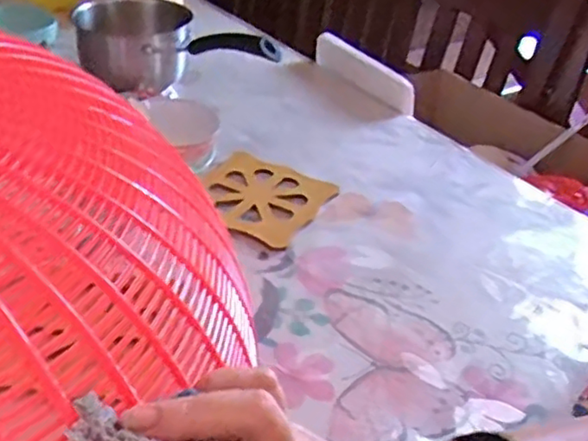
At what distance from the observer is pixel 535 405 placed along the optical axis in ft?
1.67

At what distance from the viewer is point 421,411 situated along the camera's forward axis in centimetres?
49.3

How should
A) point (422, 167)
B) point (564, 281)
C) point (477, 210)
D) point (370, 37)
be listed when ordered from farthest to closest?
point (370, 37)
point (422, 167)
point (477, 210)
point (564, 281)

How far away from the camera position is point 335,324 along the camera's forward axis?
55.8 cm

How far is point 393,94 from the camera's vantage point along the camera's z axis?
3.000 ft

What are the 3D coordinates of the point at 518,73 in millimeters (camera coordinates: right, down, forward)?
(469, -309, 1369)

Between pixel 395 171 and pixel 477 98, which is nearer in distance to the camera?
pixel 395 171

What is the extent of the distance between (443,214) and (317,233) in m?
0.15

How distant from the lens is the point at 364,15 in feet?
5.10

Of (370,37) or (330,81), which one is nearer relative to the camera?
(330,81)

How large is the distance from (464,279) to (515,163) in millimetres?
613

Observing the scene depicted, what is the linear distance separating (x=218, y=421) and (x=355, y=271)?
0.38m

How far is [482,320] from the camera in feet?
1.90

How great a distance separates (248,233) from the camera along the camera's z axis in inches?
25.41

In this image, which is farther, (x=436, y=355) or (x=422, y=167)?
(x=422, y=167)

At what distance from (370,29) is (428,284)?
1.09 meters

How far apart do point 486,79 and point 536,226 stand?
0.81 m

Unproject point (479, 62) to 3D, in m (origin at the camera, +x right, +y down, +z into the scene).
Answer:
(0.393, -0.335, 1.382)

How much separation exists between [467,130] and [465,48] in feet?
0.65

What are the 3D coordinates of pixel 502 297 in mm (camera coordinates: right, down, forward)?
(197, 72, 616)

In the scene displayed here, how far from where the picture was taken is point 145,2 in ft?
3.02

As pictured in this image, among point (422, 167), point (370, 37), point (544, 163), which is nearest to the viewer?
point (422, 167)

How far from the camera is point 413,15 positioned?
1.40 meters
